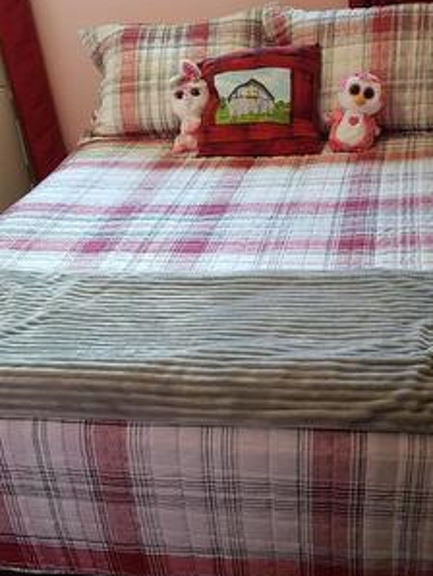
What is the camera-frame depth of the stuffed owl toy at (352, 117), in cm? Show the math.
Edge pixels: (355, 74), (355, 152)
Physical size across the line of sight ≈ 21.9 cm
Size in the image = 152 - 74 = 78 px
Focal length ≈ 760 px
Distance = focal length · physical size / size in the image = 760 · 21.9 / 78 = 213.4 cm
